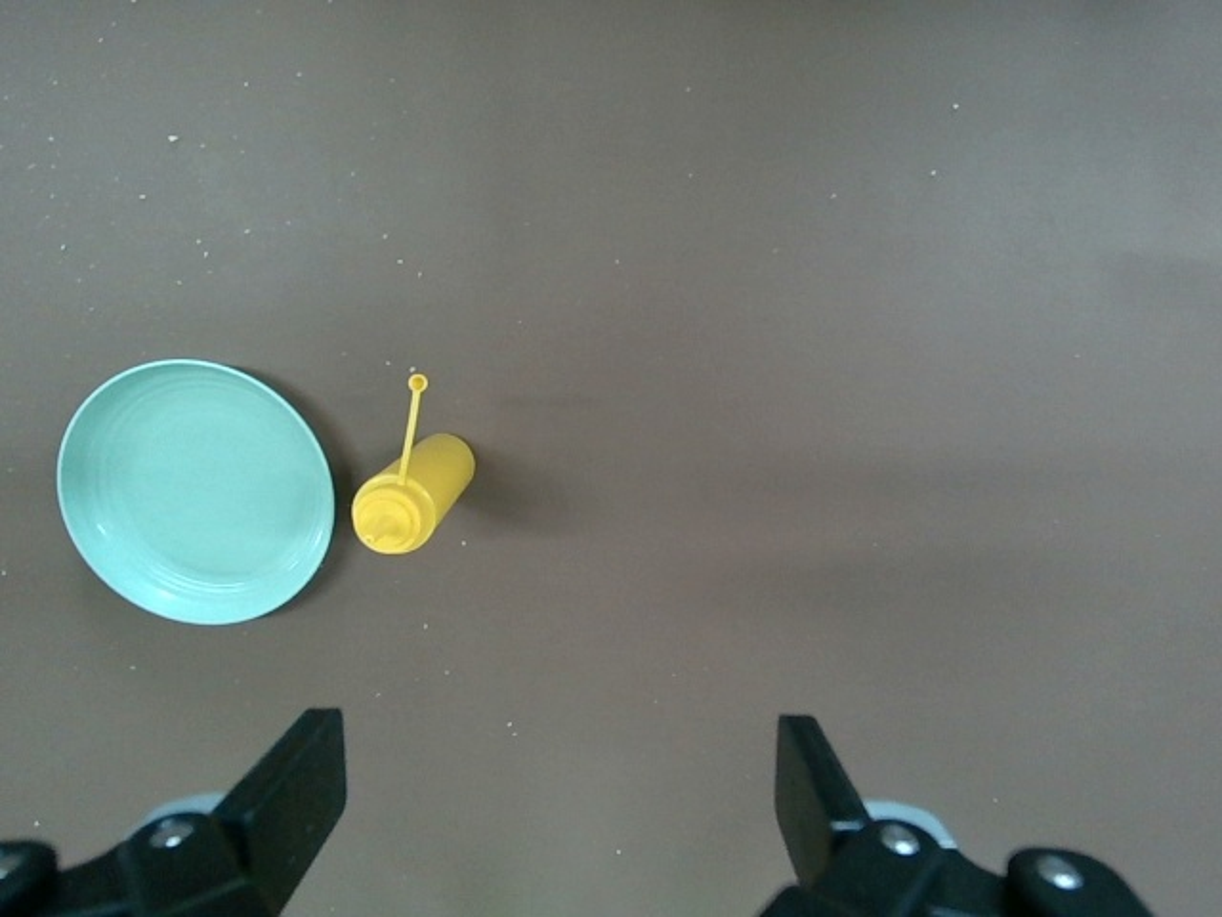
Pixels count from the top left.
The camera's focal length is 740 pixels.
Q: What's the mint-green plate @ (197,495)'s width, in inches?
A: 7.8 in.
